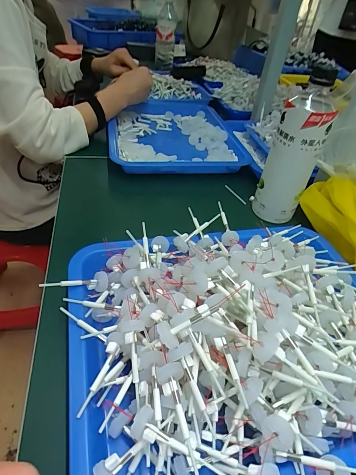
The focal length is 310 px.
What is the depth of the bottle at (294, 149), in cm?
43.9
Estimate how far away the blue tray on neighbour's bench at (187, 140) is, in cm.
68.1
